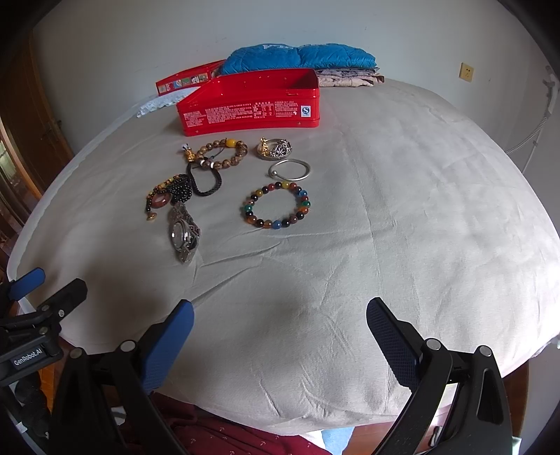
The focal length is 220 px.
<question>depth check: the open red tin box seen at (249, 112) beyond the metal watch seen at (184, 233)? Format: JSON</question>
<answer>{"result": true}</answer>
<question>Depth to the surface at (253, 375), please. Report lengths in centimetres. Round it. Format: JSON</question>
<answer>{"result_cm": 12}</answer>
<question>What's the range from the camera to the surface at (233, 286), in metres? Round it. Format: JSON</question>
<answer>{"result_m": 0.16}</answer>
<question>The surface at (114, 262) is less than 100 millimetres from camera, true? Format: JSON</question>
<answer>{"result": false}</answer>
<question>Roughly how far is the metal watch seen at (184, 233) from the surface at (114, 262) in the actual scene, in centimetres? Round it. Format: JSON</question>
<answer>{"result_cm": 10}</answer>
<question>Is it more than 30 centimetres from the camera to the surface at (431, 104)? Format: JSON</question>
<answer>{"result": true}</answer>
